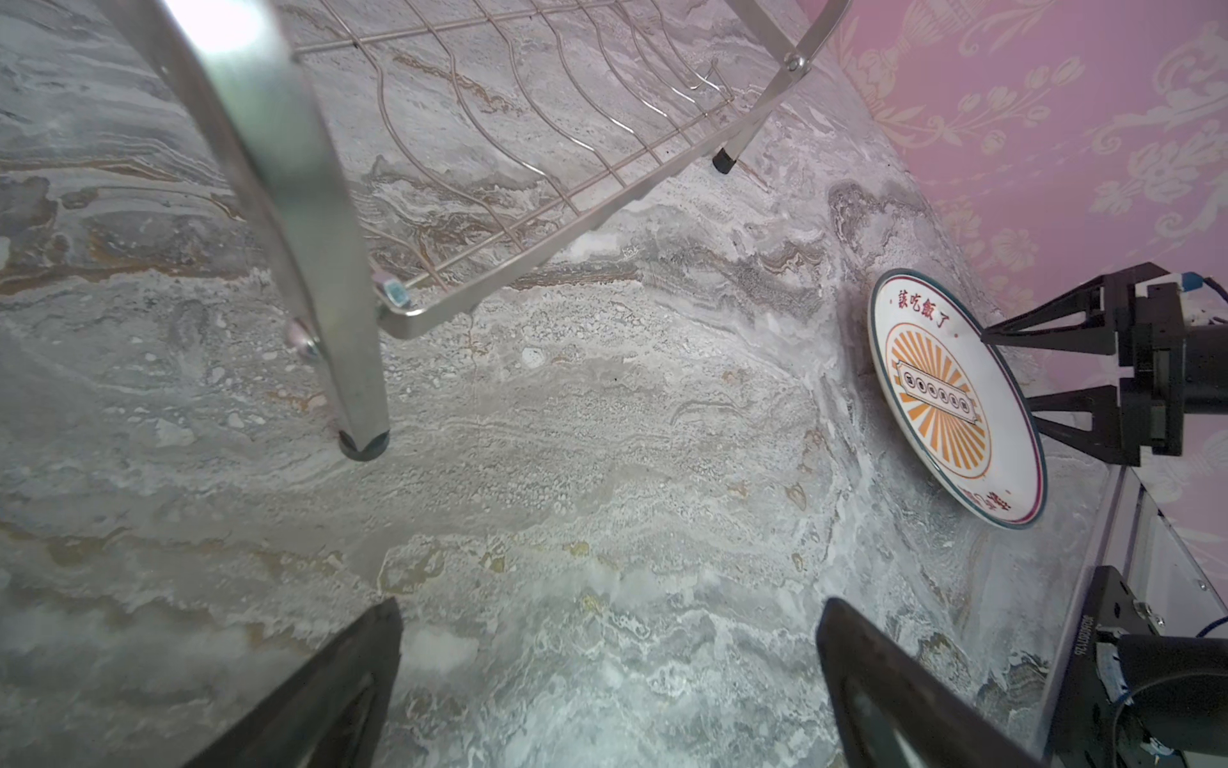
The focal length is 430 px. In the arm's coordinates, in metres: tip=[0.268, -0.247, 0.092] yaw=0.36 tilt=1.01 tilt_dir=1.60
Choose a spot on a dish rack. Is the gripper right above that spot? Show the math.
Dish rack: at (219, 52)
Where the gripper would land: (510, 615)
Offset right in the picture ≈ -0.075 m
Offset up in the picture ≈ 0.055 m
Picture right, in the arm's axes = (cos(yaw), sin(yaw)) = (cos(0.36), sin(0.36)) = (0.936, 0.352)
Picture up, in the arm's axes = (-sin(yaw), cos(yaw)) = (-0.352, 0.936)
Move = offset right · picture right + offset up · picture up = -0.075 · (0.936, 0.352) + 0.055 · (-0.352, 0.936) = (-0.090, 0.025) m
New position = tip + move = (0.268, -0.247) + (-0.090, 0.025) = (0.178, -0.222) m
Distance to move = √((-0.090)² + 0.025²) = 0.093 m
Lined up (within 0.02 m)? 0.093 ≥ 0.02, so no
